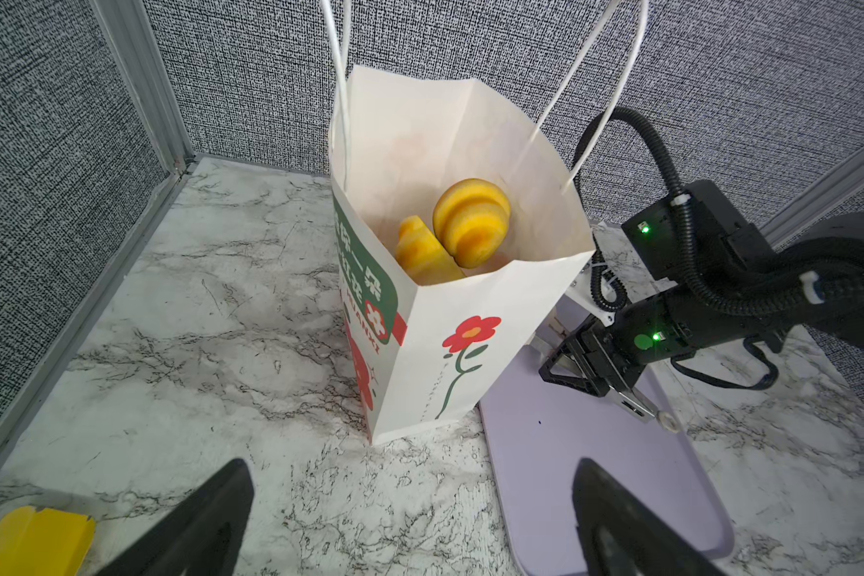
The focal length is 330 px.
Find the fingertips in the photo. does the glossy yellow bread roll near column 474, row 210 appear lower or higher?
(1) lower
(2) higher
(2) higher

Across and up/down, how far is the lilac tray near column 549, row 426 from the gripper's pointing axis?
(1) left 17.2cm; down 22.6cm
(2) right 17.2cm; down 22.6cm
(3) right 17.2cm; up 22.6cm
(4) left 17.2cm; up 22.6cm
(2) right 17.2cm; down 22.6cm

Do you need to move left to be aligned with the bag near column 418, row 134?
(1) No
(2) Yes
(1) No

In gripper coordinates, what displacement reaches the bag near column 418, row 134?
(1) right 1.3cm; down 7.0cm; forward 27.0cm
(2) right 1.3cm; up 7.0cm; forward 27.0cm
(2) right 1.3cm; up 7.0cm; forward 27.0cm

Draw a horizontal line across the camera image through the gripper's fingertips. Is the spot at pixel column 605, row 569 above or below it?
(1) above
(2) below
(2) below

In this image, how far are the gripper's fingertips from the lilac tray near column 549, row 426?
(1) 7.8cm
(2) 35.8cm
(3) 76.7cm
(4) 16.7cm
(2) 35.8cm

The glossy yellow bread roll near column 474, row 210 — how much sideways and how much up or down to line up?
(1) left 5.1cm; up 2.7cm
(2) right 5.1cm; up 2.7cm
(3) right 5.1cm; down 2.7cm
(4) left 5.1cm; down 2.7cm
(2) right 5.1cm; up 2.7cm

